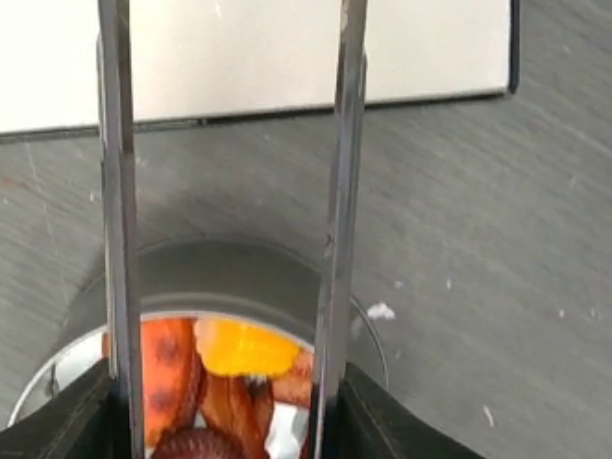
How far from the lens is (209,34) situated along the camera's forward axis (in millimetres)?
233

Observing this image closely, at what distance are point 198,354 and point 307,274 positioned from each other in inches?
1.92

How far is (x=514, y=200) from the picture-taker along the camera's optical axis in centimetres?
26.8

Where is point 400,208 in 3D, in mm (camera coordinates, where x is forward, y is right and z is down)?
(268, 33, -7)

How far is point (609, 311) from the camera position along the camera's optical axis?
0.928 feet

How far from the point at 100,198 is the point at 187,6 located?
76 millimetres

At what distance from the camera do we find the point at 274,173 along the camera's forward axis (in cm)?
26.2

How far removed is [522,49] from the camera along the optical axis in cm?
25.2

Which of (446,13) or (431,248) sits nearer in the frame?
(446,13)

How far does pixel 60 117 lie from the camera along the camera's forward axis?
0.770 ft

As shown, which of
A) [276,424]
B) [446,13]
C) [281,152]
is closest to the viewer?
[446,13]

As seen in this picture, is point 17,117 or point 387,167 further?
point 387,167

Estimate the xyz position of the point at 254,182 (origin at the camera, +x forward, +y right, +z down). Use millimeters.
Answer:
(263, -19, -17)

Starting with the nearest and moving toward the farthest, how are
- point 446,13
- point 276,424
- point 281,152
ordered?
point 446,13 < point 281,152 < point 276,424

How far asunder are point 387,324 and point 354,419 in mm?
174

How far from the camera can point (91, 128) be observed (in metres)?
0.238

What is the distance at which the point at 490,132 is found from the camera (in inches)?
10.25

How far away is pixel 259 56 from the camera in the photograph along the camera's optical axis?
235 millimetres

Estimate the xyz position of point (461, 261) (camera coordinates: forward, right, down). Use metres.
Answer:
(0.275, 0.057, 0.012)

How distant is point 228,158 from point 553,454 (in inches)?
7.11

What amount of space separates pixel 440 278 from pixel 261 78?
0.101 m

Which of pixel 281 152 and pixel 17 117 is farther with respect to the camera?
pixel 281 152

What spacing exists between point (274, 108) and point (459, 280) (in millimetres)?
97
